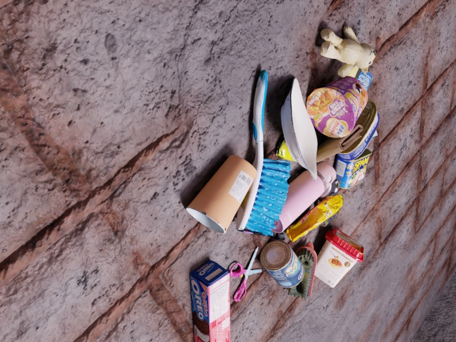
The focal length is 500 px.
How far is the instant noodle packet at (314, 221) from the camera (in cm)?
114.5
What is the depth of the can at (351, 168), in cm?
124.1
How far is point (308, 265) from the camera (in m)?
1.23
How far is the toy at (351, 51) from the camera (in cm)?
99.6
